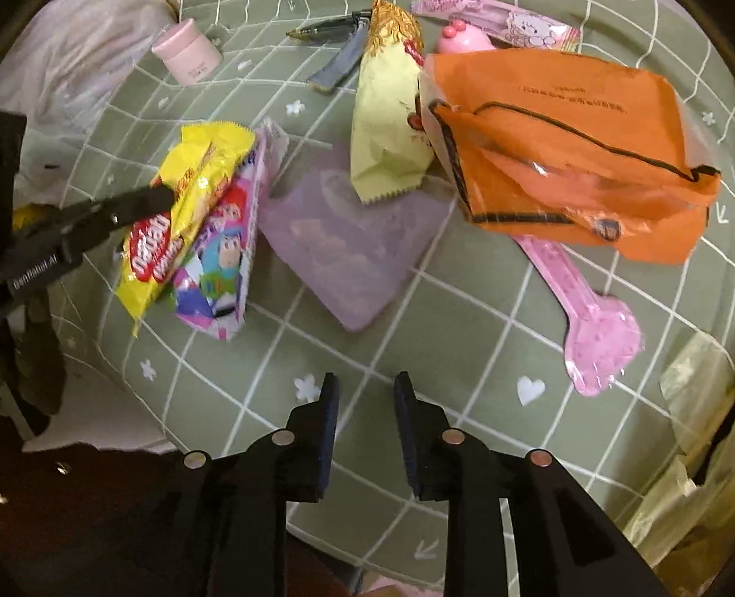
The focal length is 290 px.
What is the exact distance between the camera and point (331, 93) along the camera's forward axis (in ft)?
0.56

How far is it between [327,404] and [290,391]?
0.186 feet

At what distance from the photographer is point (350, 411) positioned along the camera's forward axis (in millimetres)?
144

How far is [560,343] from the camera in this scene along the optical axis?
0.13 m

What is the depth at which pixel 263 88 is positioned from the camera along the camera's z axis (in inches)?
6.81

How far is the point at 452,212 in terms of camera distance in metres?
0.15

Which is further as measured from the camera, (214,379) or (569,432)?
(214,379)

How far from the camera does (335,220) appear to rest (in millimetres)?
158

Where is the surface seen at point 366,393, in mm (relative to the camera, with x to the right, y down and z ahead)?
(0, 48, 145)

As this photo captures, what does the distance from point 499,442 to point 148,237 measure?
0.674 feet

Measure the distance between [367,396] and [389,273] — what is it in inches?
2.52

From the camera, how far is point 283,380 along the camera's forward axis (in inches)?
5.99

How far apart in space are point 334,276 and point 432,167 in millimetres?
84

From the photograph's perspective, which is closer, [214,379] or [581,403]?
[581,403]

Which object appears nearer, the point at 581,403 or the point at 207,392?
the point at 581,403

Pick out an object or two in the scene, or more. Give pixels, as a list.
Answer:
- orange bag (567, 148)

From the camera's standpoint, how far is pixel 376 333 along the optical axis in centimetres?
14.9

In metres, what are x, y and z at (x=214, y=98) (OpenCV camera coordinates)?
(-0.128, -0.172, 0.180)
